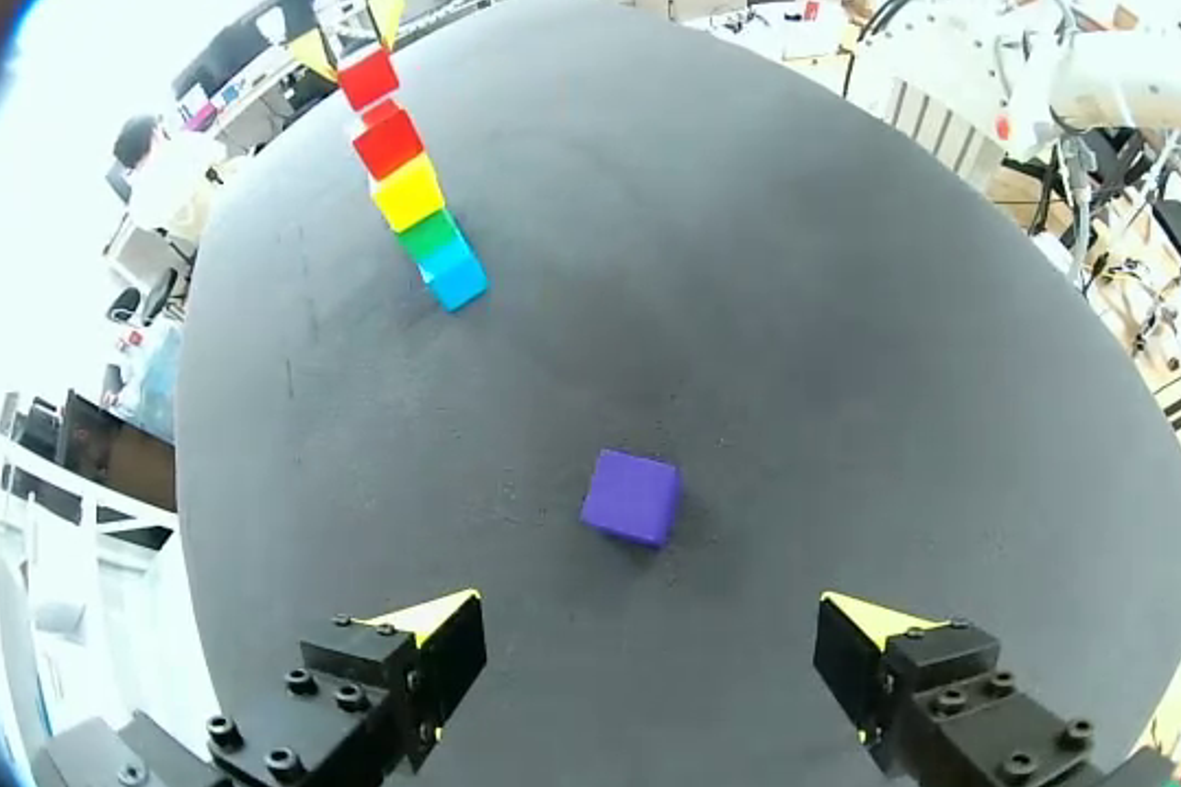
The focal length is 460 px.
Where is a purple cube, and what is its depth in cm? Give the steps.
Pixel: (632, 494)
Edge pixels: (590, 485), (676, 511)
Size in pixels = √((676 − 590)² + (511 − 485)²) = 90 px
Actual size ≈ 3.4 cm
Distance from the camera = focal length × actual size / size in pixels = 460 × 3.4 / 90 = 17.4 cm
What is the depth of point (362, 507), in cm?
21.6
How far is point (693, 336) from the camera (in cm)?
22.8
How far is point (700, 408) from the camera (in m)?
0.214
